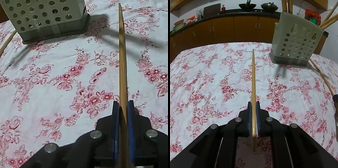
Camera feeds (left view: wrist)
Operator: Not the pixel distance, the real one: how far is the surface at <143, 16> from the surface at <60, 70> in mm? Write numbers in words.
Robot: One hundred fifty-nine millimetres.
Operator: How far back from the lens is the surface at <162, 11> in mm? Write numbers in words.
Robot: Two hundred seven millimetres.
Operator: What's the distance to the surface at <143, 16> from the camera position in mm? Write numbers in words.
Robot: Two hundred nine millimetres.
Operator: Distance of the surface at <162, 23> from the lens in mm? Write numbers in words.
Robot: One hundred eighty-eight millimetres.
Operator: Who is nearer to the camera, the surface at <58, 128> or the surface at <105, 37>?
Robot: The surface at <58, 128>.
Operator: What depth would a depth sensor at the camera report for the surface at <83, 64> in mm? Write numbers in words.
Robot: One hundred eighty millimetres.
